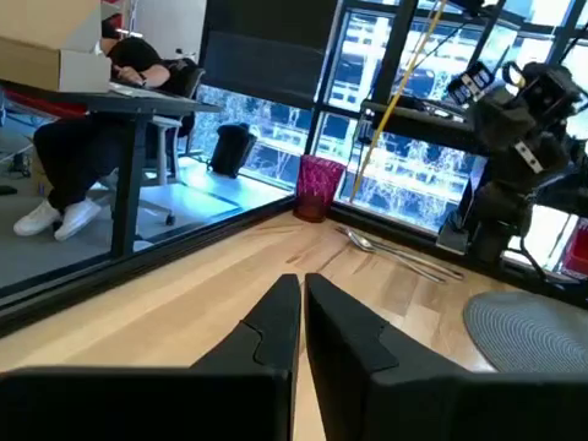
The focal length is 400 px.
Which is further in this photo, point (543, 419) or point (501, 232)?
point (501, 232)

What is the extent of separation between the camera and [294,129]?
11.917ft

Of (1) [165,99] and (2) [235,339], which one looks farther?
(1) [165,99]

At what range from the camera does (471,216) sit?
0.77 m

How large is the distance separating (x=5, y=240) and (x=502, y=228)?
2123 millimetres

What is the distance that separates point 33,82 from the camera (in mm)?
978

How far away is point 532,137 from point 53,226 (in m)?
2.18

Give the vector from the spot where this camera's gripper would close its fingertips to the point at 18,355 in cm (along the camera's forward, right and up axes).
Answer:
(19.1, -22.4, -8.9)

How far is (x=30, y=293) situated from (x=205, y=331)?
0.17m

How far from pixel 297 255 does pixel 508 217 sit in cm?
36.5

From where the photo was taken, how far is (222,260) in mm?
553

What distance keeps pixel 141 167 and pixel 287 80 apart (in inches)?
87.91

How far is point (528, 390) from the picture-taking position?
37mm

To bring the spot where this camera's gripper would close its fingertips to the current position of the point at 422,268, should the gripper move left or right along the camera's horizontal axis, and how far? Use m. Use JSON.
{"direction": "right", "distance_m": 0.218}

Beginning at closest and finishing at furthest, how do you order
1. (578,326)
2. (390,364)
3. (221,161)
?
1. (390,364)
2. (578,326)
3. (221,161)

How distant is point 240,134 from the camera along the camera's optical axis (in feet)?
11.90

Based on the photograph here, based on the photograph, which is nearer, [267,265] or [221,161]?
[267,265]

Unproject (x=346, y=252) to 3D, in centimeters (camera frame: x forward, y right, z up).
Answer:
(69.2, 8.8, -5.6)

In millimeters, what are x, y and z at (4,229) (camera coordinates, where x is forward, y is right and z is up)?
(1946, -1510, -48)

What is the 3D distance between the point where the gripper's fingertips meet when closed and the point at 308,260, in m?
0.52

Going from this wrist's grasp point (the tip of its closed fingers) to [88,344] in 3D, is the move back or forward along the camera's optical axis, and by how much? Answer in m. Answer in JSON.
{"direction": "forward", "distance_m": 0.227}

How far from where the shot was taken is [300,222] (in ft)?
2.58

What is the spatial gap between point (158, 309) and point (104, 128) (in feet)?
5.33

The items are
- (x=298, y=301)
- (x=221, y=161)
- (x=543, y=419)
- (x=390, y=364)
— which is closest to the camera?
(x=543, y=419)

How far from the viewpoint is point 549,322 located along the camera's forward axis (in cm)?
61.8

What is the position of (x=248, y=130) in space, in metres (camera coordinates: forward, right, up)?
(3.666, -0.433, 0.834)

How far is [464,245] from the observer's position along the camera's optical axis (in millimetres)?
778
